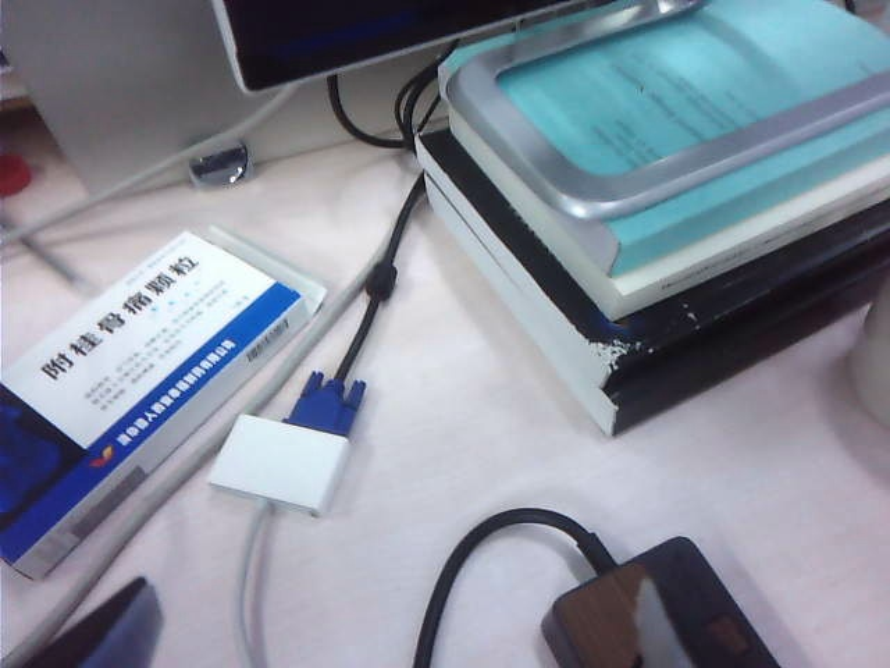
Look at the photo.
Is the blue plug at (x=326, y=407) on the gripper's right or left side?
left
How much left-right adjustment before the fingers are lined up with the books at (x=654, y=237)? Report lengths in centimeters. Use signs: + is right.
10.2
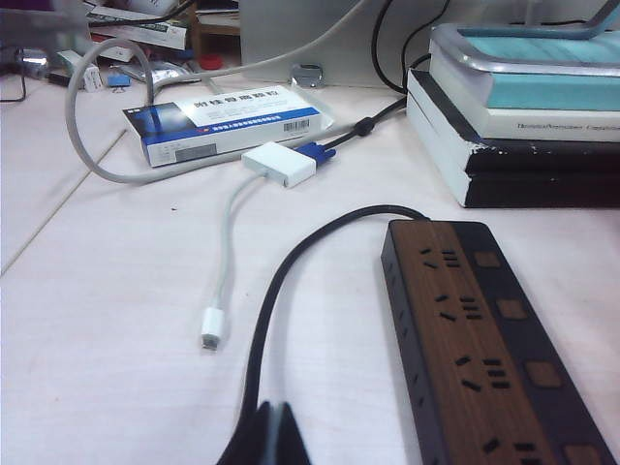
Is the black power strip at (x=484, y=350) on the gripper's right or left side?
right
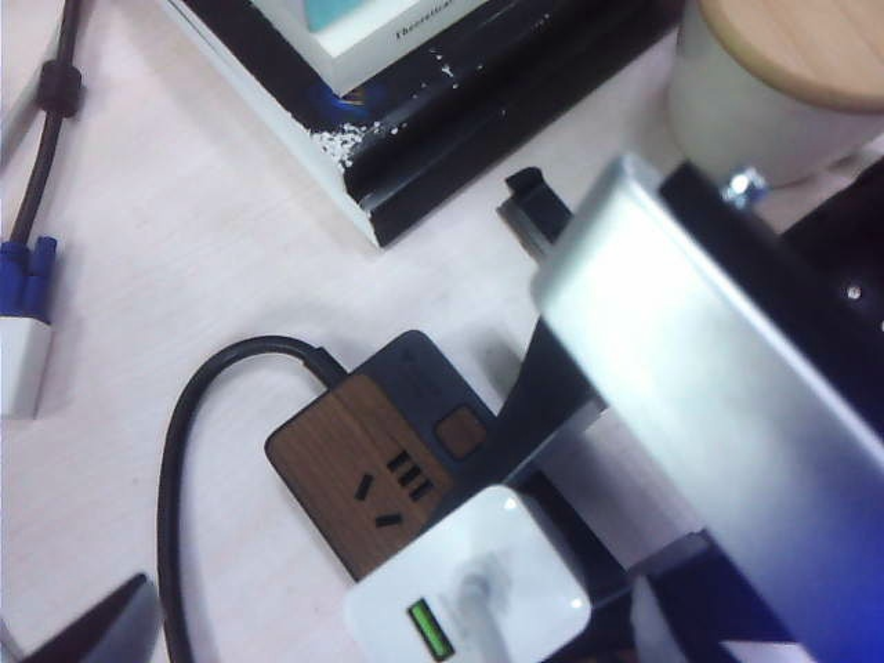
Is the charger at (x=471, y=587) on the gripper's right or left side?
right
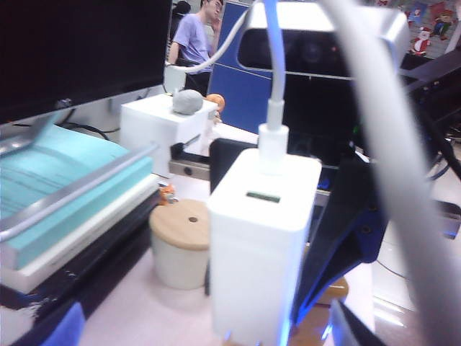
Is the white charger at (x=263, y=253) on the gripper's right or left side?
right
